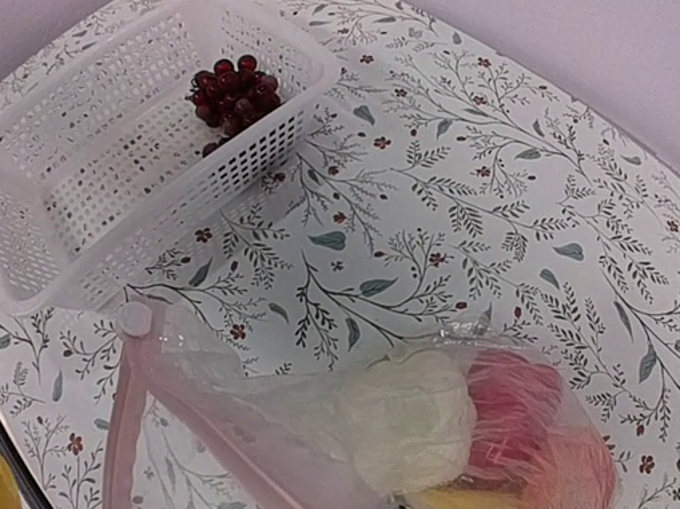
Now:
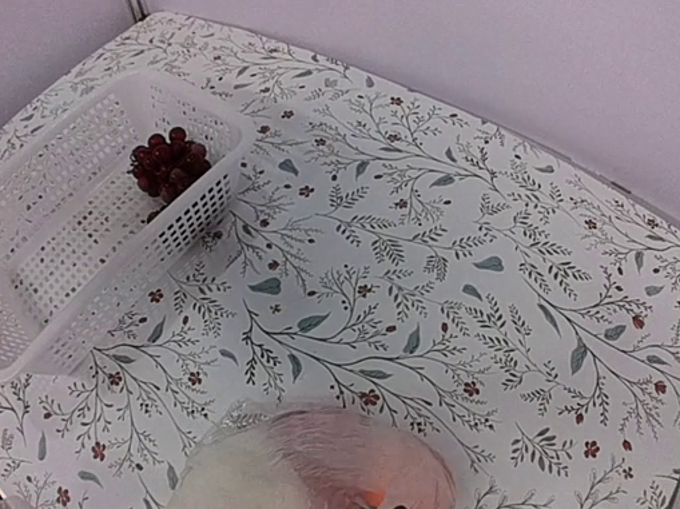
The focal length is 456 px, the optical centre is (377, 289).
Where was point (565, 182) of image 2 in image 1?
[651, 177]
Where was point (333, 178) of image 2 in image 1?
[412, 133]
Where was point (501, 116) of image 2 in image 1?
[591, 98]
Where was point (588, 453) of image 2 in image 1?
[643, 468]
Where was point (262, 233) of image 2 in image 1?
[330, 181]
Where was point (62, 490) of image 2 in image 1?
[74, 437]
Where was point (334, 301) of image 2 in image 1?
[403, 266]
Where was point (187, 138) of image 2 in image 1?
[258, 68]
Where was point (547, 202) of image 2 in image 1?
[632, 195]
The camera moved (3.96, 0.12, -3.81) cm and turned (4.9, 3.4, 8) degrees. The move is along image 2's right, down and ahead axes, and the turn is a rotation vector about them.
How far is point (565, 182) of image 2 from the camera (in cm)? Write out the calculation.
Match in image 1: (651, 177)
Lens distortion: too large to triangulate
Depth by eye ≈ 51.4 cm
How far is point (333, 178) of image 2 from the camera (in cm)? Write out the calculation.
Match in image 1: (412, 133)
Lens distortion: too large to triangulate
Depth by eye ≈ 51.0 cm
